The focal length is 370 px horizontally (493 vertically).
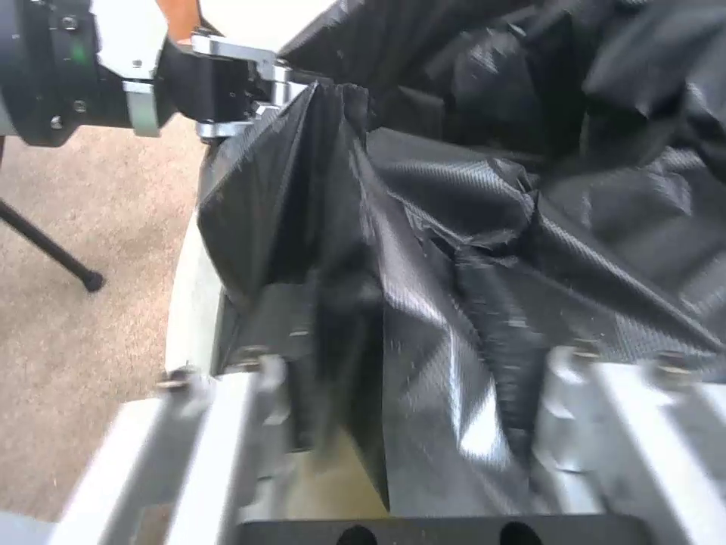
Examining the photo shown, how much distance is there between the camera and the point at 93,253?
0.84 metres

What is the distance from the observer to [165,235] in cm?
86.1

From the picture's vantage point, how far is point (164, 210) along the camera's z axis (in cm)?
90.8

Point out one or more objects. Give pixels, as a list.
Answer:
- bag (469, 226)
